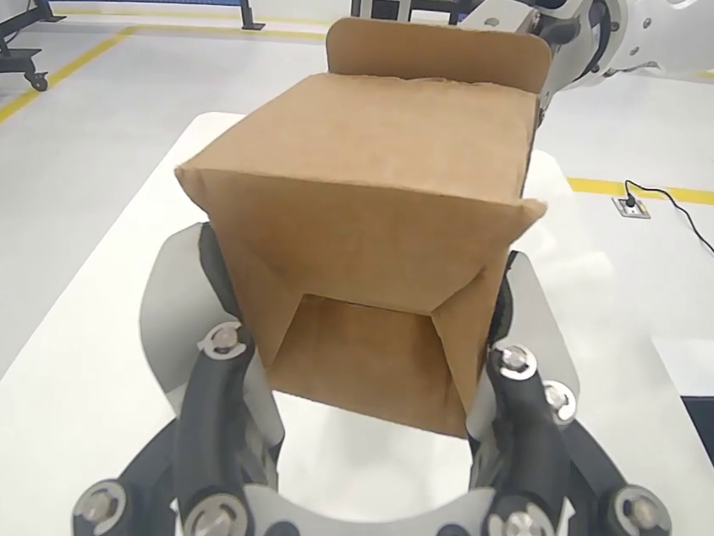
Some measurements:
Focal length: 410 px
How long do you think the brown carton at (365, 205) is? Approx. 4.7 inches.
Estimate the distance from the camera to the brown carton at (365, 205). Approx. 3.3 inches.
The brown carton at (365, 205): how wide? Approx. 2.8 inches.
